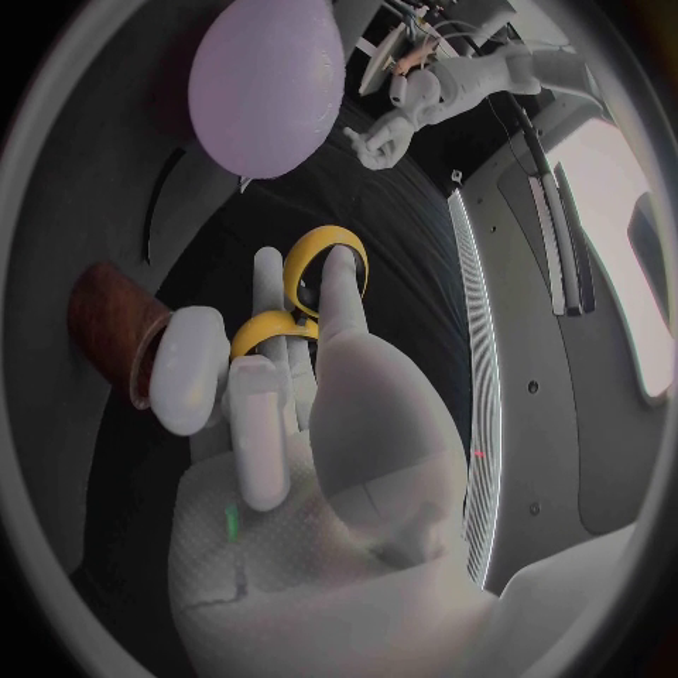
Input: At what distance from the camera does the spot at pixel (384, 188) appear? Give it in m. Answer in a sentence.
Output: Measured from the camera, the spot at pixel (384, 188) is 1.277 metres away.
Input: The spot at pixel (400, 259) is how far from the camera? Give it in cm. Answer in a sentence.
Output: In camera coordinates, the spot at pixel (400, 259) has a depth of 111.7 centimetres.
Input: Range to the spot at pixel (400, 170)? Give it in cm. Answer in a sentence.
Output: The spot at pixel (400, 170) lies at roughly 159.6 centimetres from the camera.
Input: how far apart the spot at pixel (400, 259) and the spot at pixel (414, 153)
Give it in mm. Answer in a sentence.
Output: As the crow flies, the spot at pixel (400, 259) to the spot at pixel (414, 153) is 1955 millimetres.
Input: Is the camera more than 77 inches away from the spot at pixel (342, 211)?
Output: nope
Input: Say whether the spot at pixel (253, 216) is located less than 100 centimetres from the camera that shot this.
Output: yep
